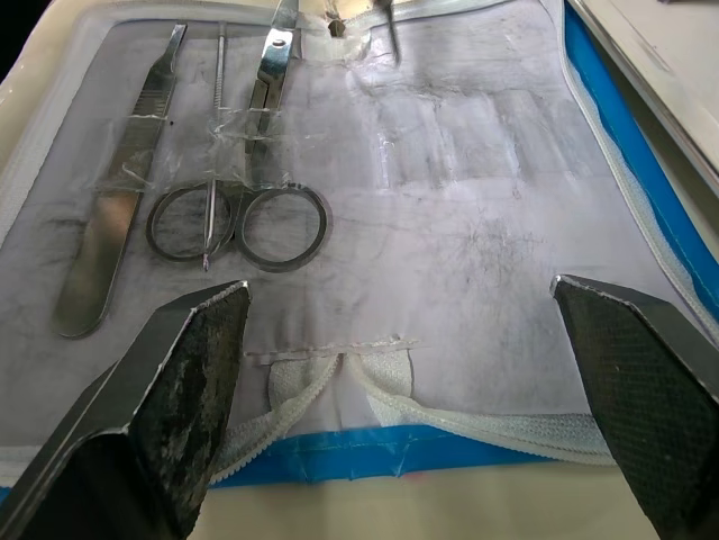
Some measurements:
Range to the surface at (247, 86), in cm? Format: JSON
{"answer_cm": 14.1}
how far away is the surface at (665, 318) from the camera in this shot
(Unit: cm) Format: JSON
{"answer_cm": 6.9}
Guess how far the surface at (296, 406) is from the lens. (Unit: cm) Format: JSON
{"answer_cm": 9.2}
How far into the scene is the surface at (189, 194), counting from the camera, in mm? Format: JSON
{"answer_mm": 120}
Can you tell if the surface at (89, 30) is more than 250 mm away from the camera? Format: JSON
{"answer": false}
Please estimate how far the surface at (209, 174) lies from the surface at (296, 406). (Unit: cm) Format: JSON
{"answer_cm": 6.9}
